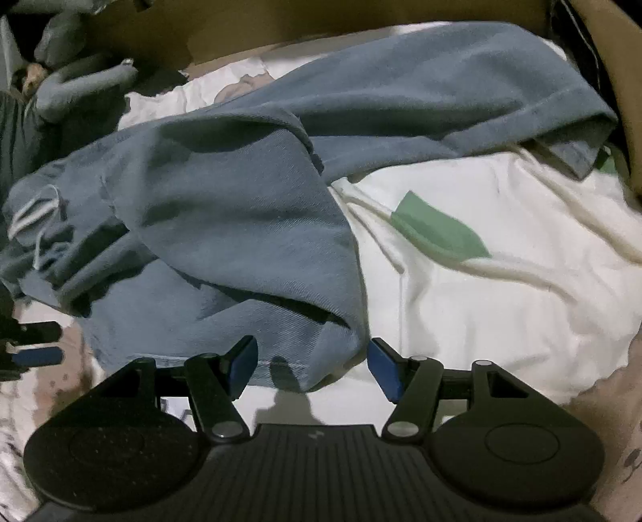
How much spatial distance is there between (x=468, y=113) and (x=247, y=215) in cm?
18.8

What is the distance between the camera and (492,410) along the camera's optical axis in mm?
60

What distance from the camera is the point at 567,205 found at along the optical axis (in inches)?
6.31

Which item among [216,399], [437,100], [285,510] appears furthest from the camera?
[437,100]

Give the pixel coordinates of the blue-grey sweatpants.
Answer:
(240, 224)

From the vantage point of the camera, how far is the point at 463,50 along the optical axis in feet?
0.606

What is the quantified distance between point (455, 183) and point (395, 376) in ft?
0.549

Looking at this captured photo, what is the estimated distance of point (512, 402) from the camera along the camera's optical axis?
0.061 metres

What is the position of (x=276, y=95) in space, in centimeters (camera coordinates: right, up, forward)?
(-4.8, 19.6, 28.2)

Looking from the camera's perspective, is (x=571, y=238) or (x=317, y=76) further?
(x=317, y=76)

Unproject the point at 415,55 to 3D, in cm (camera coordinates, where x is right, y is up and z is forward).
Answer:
(8.8, 20.3, 21.0)

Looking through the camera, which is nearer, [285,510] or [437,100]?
[285,510]

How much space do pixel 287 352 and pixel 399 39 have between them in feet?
0.970

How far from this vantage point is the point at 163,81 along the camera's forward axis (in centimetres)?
48.9

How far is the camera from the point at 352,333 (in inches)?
5.94

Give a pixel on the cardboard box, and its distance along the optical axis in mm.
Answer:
(280, 24), 415 mm

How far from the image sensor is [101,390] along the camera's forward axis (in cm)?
6.5

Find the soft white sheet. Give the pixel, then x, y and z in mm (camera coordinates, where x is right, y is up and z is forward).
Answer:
(501, 240), at (120, 23, 171)

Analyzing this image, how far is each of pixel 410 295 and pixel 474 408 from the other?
117mm

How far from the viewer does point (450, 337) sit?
0.517 ft
